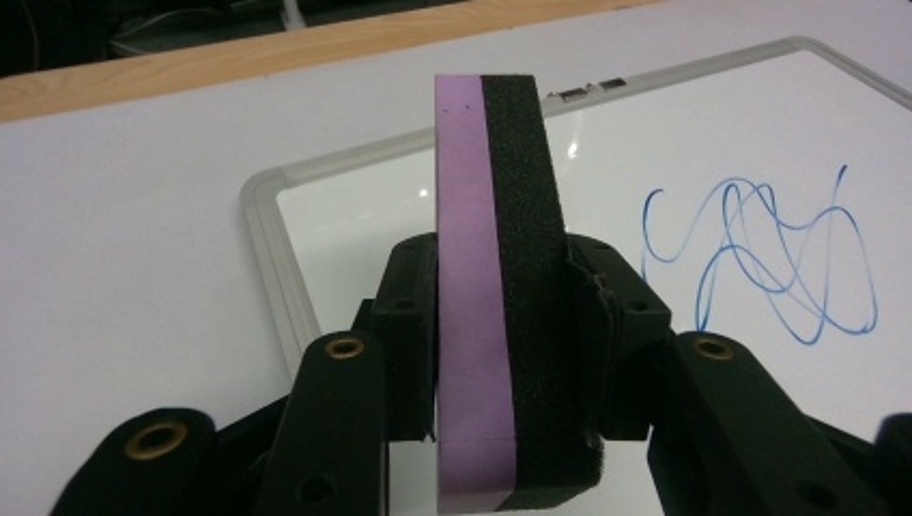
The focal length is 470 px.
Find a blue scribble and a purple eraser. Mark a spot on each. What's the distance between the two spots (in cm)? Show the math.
Blue scribble: at (736, 196), depth ≈ 26.6 cm
Purple eraser: at (476, 452), depth ≈ 8.1 cm
Offset in the image plane ≈ 17.3 cm
Depth offset = 26.6 − 8.1 = 18.5 cm
Straight-line distance = √(offset in the image plane² + depth offset²) = √(17.3² + 18.5²) = 25.3 cm
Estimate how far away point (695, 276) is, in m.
0.230
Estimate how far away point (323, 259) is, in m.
0.227
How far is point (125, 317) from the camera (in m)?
0.214
